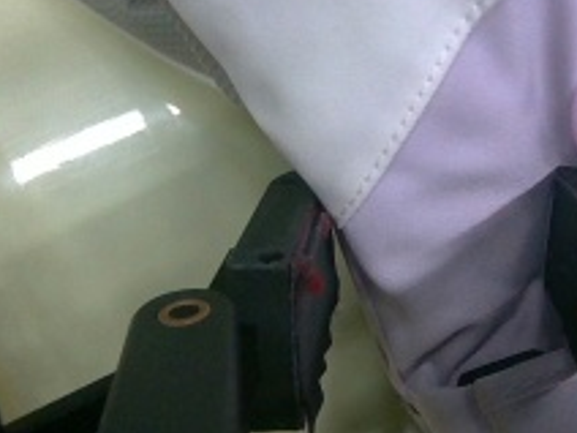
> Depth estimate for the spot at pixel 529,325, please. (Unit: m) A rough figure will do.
roughly 0.09 metres
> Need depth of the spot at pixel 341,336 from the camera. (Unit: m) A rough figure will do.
roughly 0.13 metres
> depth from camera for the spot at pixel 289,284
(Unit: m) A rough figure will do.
roughly 0.07 metres
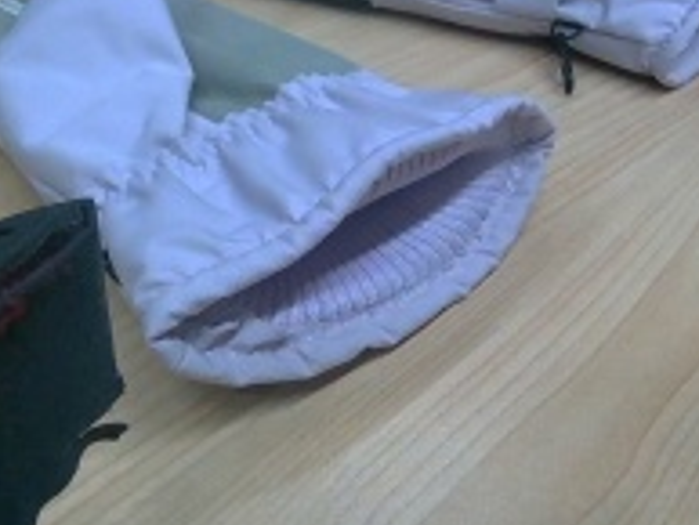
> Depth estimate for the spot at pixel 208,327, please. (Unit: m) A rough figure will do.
roughly 0.16 metres
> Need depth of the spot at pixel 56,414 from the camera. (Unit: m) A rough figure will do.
roughly 0.08 metres
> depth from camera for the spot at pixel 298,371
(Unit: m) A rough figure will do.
roughly 0.17 metres
